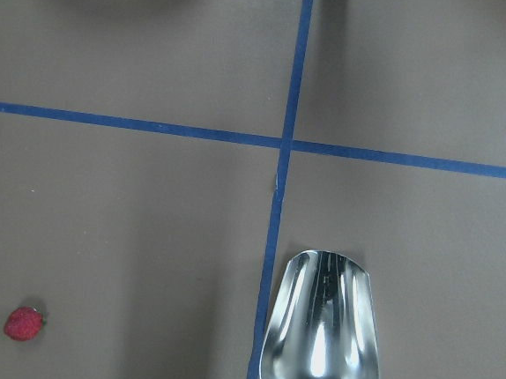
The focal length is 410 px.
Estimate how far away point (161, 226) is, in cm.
39.1
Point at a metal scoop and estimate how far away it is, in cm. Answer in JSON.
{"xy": [318, 364], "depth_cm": 34.8}
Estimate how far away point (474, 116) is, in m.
0.370
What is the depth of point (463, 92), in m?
0.372
